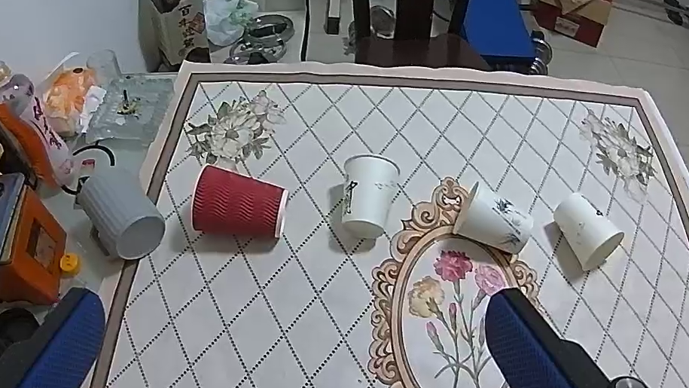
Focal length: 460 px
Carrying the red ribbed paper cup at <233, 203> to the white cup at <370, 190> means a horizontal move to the right in the frame.
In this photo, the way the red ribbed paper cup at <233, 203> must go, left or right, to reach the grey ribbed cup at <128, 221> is left.
